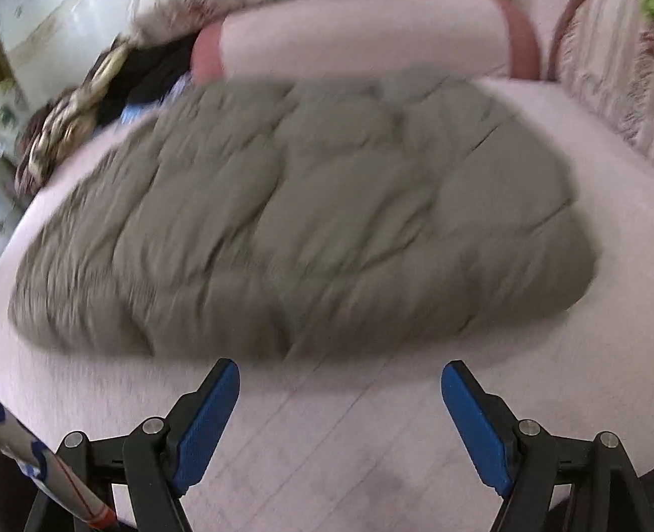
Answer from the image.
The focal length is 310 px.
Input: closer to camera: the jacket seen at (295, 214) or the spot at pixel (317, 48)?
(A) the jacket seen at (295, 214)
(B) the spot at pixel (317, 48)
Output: (A)
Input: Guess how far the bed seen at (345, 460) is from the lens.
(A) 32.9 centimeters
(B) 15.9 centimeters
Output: (B)
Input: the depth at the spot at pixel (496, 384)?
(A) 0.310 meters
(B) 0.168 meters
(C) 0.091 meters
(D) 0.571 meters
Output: (B)
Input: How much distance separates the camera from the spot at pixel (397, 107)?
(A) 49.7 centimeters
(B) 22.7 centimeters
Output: (B)
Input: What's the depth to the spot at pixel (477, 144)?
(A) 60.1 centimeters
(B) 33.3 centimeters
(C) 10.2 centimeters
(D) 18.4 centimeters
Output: (D)
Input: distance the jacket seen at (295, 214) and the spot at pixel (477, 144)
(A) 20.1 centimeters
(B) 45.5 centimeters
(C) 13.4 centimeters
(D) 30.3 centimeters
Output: (C)
